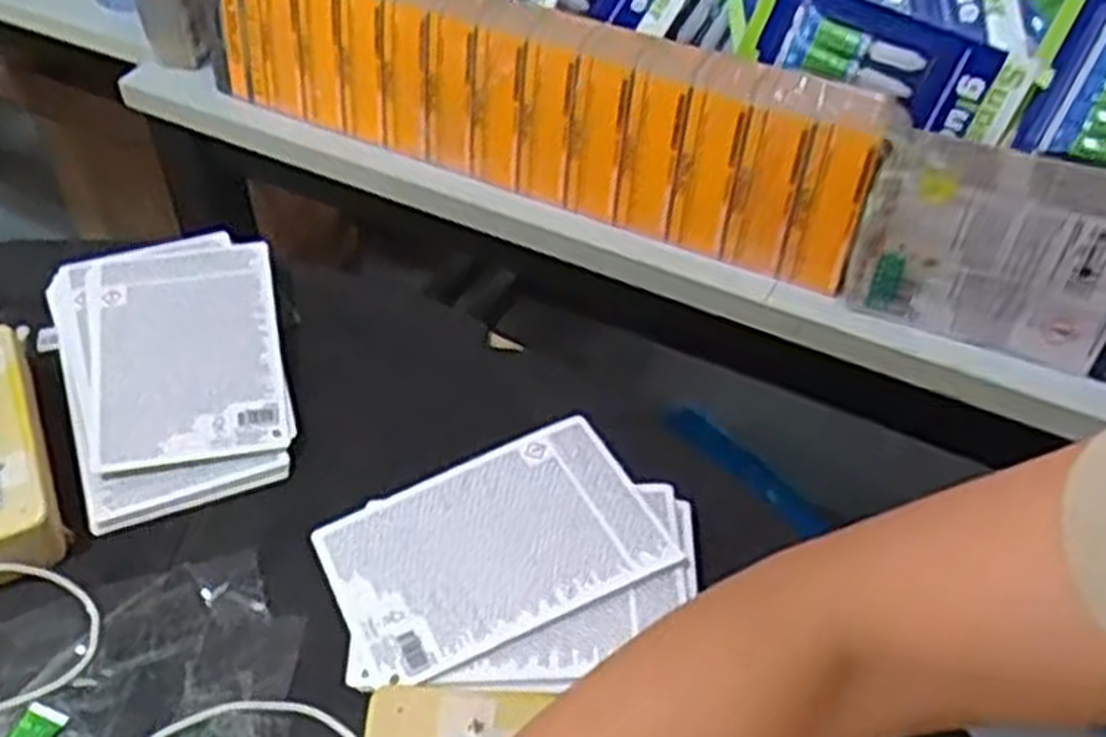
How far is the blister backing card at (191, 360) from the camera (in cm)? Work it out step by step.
Edge pixels: (191, 248), (189, 463)
Real span ≈ 13.4 cm
Apparent span = √((191 - 189)² + (463 - 248)²) = 215 px
Focal length ≈ 1070 px
Depth = focal length × real span / apparent span = 1070 × 13.4 / 215 = 66.7 cm
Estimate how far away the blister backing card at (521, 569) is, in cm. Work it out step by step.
Edge pixels: (346, 681), (675, 525)
Real span ≈ 19.3 cm
Apparent span = √((675 - 346)² + (681 - 525)²) = 364 px
Depth = focal length × real span / apparent span = 1070 × 19.3 / 364 = 56.7 cm
